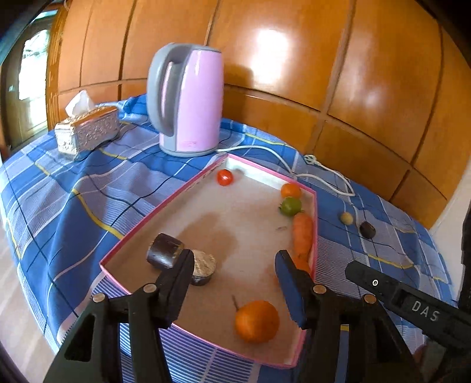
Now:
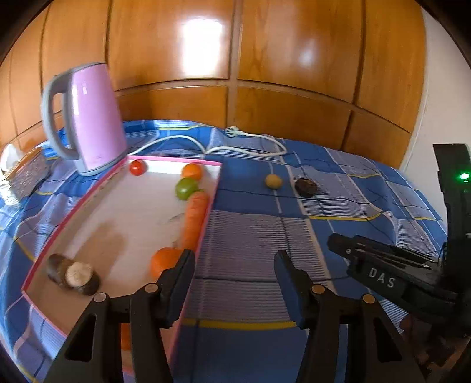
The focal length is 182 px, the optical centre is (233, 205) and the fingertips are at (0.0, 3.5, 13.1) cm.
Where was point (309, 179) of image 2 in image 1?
[371, 224]
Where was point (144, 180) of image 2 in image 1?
[246, 184]
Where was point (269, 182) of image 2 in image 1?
[344, 218]
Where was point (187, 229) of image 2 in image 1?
[301, 245]
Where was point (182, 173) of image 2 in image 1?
[282, 189]
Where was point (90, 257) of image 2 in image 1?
[200, 246]
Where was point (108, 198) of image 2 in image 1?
[208, 189]
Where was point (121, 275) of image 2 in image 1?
[236, 272]
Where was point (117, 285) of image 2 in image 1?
[234, 281]
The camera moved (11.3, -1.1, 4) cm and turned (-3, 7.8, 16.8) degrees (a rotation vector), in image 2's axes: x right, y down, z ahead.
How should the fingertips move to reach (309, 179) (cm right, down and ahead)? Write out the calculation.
Same point in image 1: (371, 224)
Lens distortion: too large to triangulate
Depth ≈ 30.8 cm
Right of the camera ≈ 13.9 cm
Down from the camera ≈ -4.6 cm
Offset = (right, down, depth) - fingertips = (13.9, -4.6, 30.8) - (0.0, 3.5, 13.1) = (13.9, -8.1, 17.7) cm
Would the fingertips close on that exact spot? no
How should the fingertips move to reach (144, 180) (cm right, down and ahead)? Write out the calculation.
Same point in image 1: (246, 184)
Lens distortion: too large to triangulate
Depth ≈ 28.3 cm
Right of the camera ≈ -15.3 cm
Down from the camera ≈ -4.2 cm
Offset = (right, down, depth) - fingertips = (-15.3, -4.2, 28.3) - (0.0, 3.5, 13.1) = (-15.3, -7.7, 15.2) cm
Would the fingertips close on that exact spot? no
